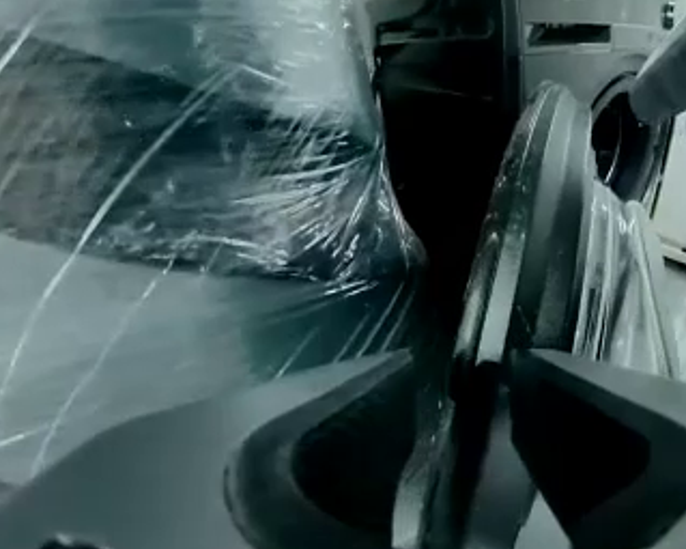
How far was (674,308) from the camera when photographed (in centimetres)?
62.8

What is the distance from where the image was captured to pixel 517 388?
0.106 meters

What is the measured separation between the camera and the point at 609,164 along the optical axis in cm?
58.6

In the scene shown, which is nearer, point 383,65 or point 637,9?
point 637,9

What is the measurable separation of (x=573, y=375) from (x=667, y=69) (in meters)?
0.130

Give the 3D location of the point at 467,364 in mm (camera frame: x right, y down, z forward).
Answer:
(44, 35, 116)

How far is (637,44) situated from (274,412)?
69.0 cm

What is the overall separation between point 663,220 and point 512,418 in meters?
2.001

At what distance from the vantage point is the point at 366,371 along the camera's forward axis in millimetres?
106

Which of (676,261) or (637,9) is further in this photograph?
(676,261)

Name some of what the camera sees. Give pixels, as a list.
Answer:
- round glass-centred door (532, 214)

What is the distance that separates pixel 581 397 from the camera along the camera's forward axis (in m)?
0.073

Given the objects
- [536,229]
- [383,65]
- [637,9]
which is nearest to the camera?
[536,229]

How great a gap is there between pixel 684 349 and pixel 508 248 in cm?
92.7

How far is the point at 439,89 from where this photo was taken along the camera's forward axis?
1.599ft

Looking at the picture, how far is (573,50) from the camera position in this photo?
295 millimetres

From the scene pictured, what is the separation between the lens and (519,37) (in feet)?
0.927

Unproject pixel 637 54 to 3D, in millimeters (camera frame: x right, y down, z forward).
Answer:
(492, -373, 315)
